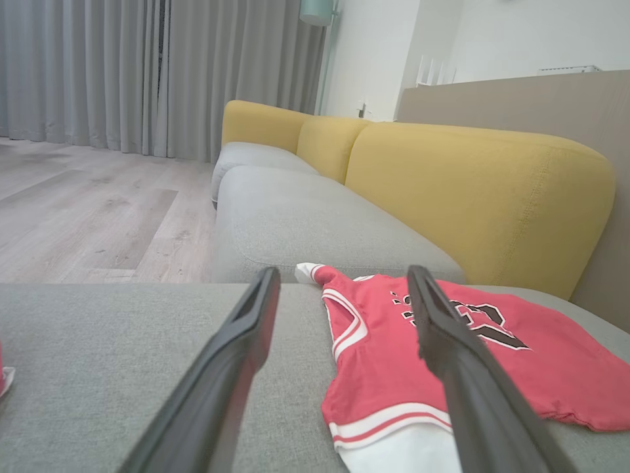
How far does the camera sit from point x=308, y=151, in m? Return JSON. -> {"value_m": 2.378}
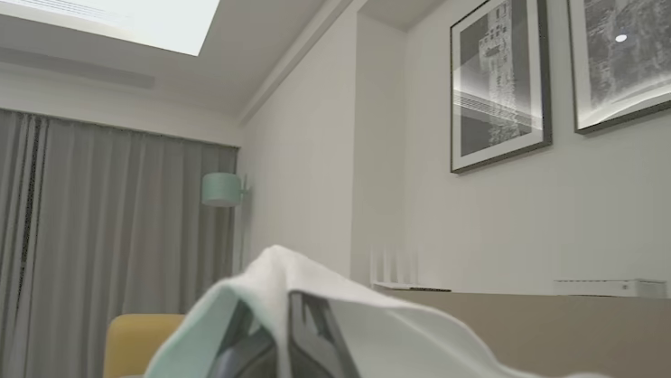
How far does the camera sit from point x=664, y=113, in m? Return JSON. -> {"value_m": 1.226}
